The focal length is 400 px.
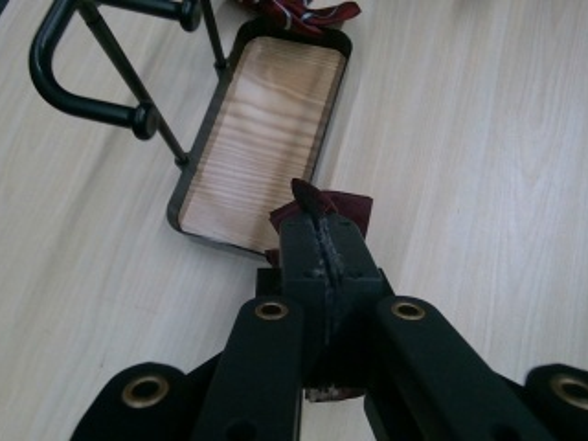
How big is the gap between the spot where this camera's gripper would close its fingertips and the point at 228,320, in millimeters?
202

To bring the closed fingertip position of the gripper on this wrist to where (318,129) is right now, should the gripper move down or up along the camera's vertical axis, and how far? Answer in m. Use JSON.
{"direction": "up", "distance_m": 0.082}

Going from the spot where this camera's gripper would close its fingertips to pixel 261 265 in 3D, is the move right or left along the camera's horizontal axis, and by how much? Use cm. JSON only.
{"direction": "left", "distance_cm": 3.0}

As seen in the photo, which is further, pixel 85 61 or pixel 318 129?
pixel 85 61

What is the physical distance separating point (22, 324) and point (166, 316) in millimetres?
117

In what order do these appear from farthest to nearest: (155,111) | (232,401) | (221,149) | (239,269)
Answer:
(221,149) > (239,269) > (155,111) > (232,401)

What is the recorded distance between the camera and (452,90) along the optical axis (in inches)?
13.51

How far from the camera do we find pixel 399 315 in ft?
0.25

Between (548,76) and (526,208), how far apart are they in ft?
0.40

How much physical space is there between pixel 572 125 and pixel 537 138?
0.099 feet

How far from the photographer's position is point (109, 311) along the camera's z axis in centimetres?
30.3

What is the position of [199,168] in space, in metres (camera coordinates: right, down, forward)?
(-0.078, -0.043, 0.323)

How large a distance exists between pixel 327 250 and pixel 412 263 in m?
0.22

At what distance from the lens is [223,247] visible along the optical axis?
0.986ft

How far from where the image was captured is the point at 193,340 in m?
0.29

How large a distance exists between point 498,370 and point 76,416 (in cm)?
30.1

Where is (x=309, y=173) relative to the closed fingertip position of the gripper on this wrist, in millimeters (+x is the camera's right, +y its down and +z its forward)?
(7, -44, 201)

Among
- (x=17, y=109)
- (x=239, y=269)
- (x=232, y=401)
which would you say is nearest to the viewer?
(x=232, y=401)

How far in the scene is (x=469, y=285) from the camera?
0.964 ft

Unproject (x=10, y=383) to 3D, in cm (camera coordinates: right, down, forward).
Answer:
(-21.5, 12.3, 29.2)

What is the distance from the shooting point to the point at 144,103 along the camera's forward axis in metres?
0.13

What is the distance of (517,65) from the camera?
347 millimetres

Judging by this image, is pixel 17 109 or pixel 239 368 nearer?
pixel 239 368

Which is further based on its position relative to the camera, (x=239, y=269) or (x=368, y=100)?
(x=368, y=100)

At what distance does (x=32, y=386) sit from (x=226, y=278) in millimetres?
167

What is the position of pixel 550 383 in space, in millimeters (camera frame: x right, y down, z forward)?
(38, 24, 61)

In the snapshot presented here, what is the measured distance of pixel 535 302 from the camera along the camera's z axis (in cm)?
28.8
